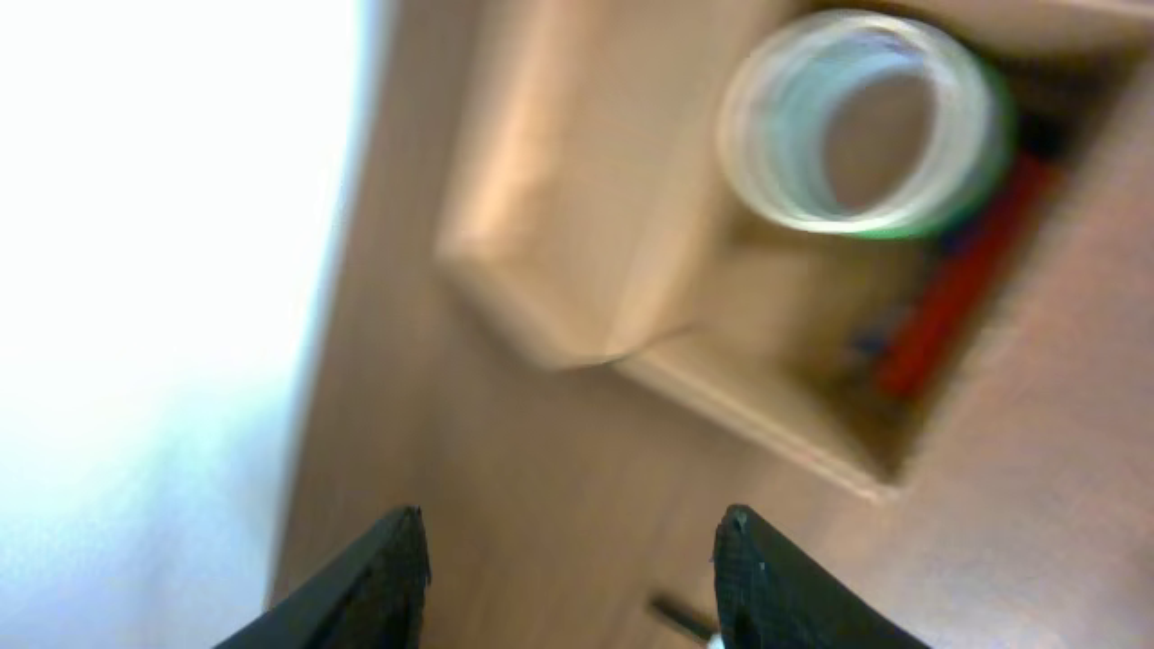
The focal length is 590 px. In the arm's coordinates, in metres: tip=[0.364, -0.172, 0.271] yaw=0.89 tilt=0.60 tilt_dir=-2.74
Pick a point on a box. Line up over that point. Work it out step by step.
Box: pixel (610, 255)
Where the gripper would land: (830, 309)
Error right in the picture ≈ -0.139 m
Error up in the picture ≈ 0.024 m
Picture right, in the arm's axes = (cos(yaw), sin(yaw)) = (cos(0.89), sin(0.89)) = (0.629, 0.777)
Picture up, in the arm's axes = (-sin(yaw), cos(yaw)) = (-0.777, 0.629)
Move = error right × picture right + error up × picture up = -0.139 × (0.629, 0.777) + 0.024 × (-0.777, 0.629) = (-0.106, -0.093) m
Target = tip + move = (0.364, -0.172) + (-0.106, -0.093) = (0.258, -0.265) m
Distance to move = √((-0.106)² + (-0.093)²) = 0.141 m
Lined up to begin with (within 0.02 m)? 0.141 ≥ 0.02, so no
